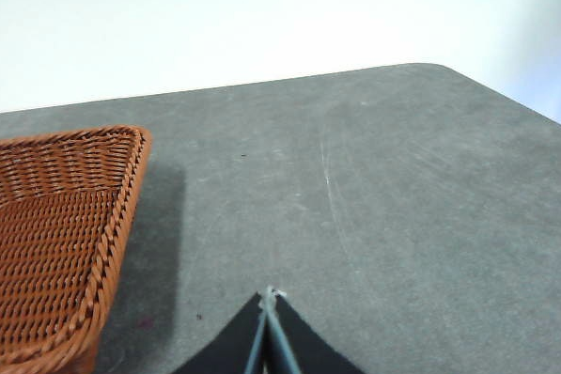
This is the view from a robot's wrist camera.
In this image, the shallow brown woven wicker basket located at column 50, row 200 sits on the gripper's left.
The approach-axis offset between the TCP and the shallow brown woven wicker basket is 27 centimetres.
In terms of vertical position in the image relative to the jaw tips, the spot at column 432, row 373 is further down.
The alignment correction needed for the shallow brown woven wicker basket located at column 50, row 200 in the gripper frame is 21 centimetres to the left and 6 centimetres down.
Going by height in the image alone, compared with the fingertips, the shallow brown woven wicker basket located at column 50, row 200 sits higher.
